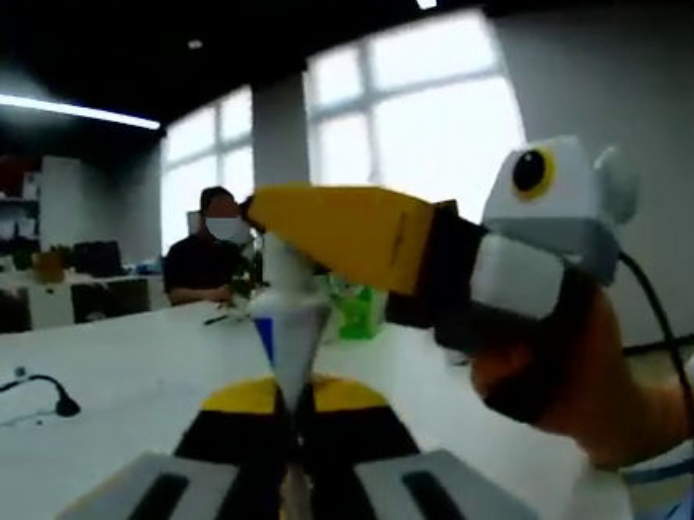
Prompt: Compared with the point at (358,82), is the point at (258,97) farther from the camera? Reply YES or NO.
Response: YES

